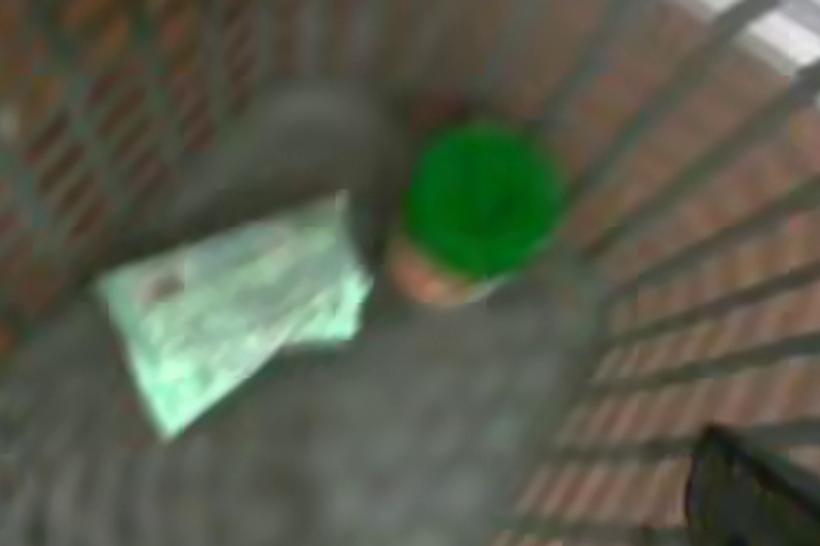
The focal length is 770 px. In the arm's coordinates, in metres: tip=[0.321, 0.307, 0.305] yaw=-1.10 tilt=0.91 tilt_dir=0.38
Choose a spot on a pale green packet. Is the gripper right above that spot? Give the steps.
Pale green packet: pixel (237, 306)
Going straight down, the gripper lands at: (263, 543)
Error right in the image ≈ -0.018 m
Error up in the image ≈ 0.101 m
Image right, in the arm's axes = (cos(yaw), sin(yaw)) = (cos(-1.10), sin(-1.10)) = (0.454, -0.891)
Image up, in the arm's axes = (-sin(yaw), cos(yaw)) = (0.891, 0.454)
Move = error right * image right + error up * image up = -0.018 * (0.454, -0.891) + 0.101 * (0.891, 0.454) = (0.082, 0.062) m
Goal = tip + move = (0.321, 0.307) + (0.082, 0.062) = (0.403, 0.369) m
Distance to move = sqrt(0.082^2 + 0.062^2) = 0.103 m
Lined up (within 0.02 m)? 0.103 >= 0.02, so no
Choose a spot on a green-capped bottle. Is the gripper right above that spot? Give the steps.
Green-capped bottle: pixel (480, 199)
Going straight down, the gripper lands at: (263, 543)
Error right in the image ≈ 0.092 m
Error up in the image ≈ 0.145 m
Image right, in the arm's axes = (cos(yaw), sin(yaw)) = (cos(-1.10), sin(-1.10)) = (0.454, -0.891)
Image up, in the arm's axes = (-sin(yaw), cos(yaw)) = (0.891, 0.454)
Move = error right * image right + error up * image up = 0.092 * (0.454, -0.891) + 0.145 * (0.891, 0.454) = (0.171, -0.016) m
Goal = tip + move = (0.321, 0.307) + (0.171, -0.016) = (0.492, 0.291) m
Distance to move = sqrt(0.171^2 + (-0.016)^2) = 0.172 m
Lined up (within 0.02 m)? 0.172 >= 0.02, so no
